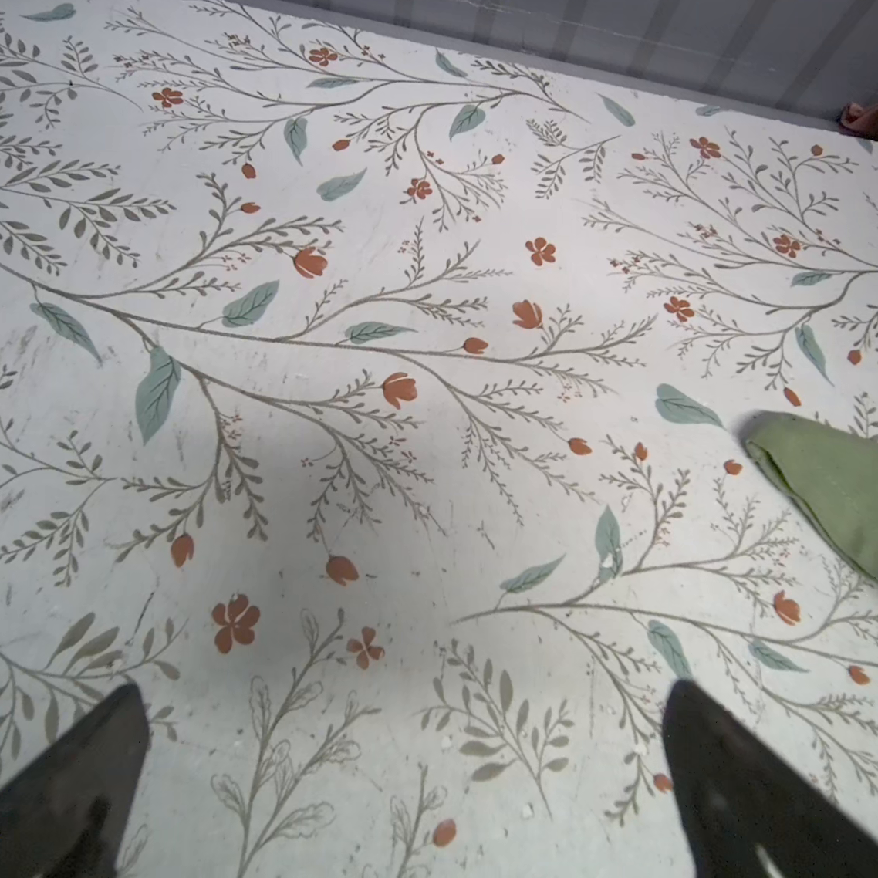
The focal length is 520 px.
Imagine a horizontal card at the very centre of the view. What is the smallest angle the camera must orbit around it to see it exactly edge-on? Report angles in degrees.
64
